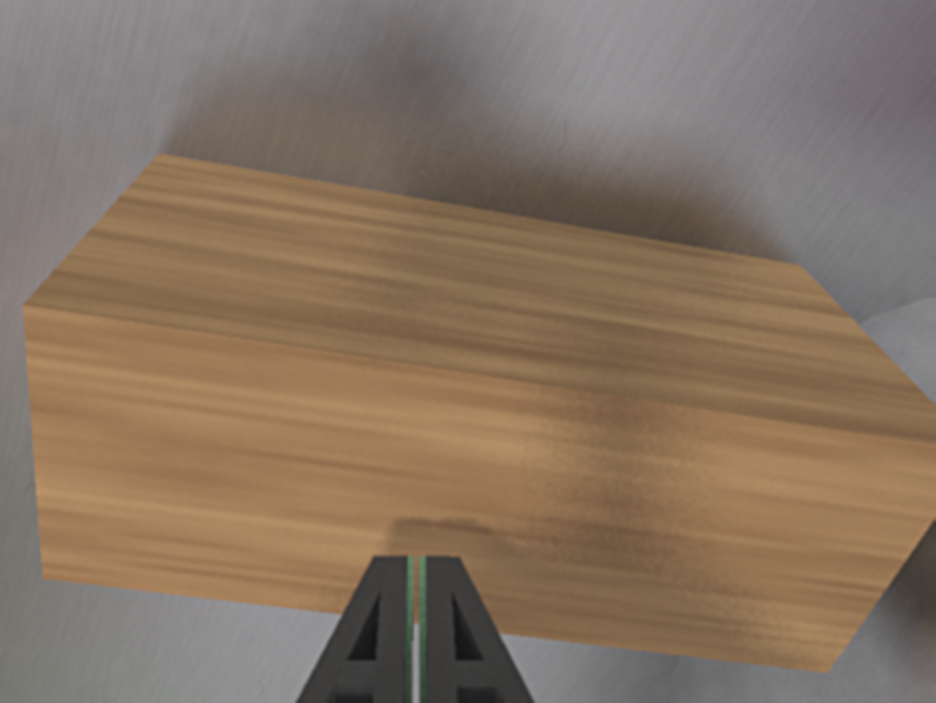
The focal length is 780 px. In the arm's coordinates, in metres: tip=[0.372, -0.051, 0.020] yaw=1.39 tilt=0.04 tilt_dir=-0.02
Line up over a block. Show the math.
Block: pixel (466, 418)
Going straight down, the gripper lands at: (416, 511)
Offset right in the image: about 0.007 m
Offset up in the image: about 0.018 m
Image right, in the arm's axes = (cos(yaw), sin(yaw)) = (cos(1.39), sin(1.39)) = (0.180, 0.984)
Image up, in the arm's axes = (-sin(yaw), cos(yaw)) = (-0.984, 0.180)
Move = offset right * image right + offset up * image up = 0.007 * (0.180, 0.984) + 0.018 * (-0.984, 0.180) = (-0.016, 0.010) m
New position = tip + move = (0.372, -0.051) + (-0.016, 0.010) = (0.356, -0.041) m
Length of the move = sqrt((-0.016)^2 + 0.010^2) = 0.019 m
Lined up before moving (within 0.02 m)? 0.019 < 0.02, so yes
